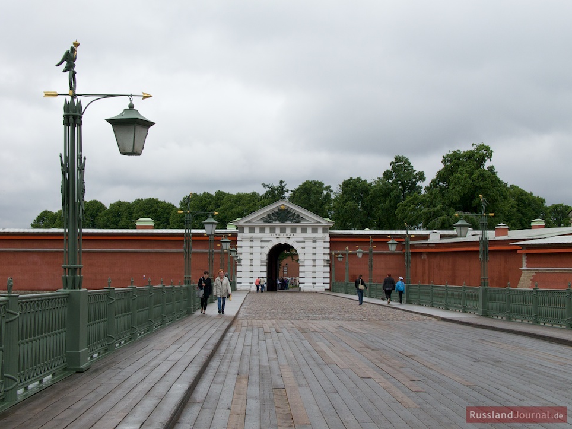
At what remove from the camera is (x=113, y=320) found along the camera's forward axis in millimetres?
11185

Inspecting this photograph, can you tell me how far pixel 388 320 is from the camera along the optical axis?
22972 mm

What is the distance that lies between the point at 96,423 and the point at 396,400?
372 centimetres

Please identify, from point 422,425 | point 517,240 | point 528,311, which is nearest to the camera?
point 422,425

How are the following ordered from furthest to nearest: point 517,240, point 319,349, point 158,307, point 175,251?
point 175,251 → point 517,240 → point 158,307 → point 319,349

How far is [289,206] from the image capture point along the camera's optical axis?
6066cm

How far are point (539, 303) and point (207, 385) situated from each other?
13643 millimetres

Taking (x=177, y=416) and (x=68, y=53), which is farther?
(x=68, y=53)

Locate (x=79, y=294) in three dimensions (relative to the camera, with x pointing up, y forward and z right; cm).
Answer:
(-108, 893, -279)

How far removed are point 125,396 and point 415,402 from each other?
3.38 metres

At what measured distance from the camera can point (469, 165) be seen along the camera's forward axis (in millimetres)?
61672

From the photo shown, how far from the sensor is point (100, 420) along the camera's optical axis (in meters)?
6.08

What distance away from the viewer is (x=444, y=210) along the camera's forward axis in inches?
2480

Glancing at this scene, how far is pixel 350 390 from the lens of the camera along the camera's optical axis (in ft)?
28.7

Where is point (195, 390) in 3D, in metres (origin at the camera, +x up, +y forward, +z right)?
(-2.29, 8.62, -1.18)

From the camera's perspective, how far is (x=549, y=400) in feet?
26.6

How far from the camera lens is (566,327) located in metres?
17.9

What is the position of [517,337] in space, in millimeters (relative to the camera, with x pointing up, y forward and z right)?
(-3058, 16427, 5740)

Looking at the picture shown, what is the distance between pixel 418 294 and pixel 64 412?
2708 centimetres

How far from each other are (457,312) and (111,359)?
17878 mm

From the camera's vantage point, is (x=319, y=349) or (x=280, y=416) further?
(x=319, y=349)

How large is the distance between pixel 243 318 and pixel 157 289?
24.4ft

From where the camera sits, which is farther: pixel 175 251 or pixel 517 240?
pixel 175 251
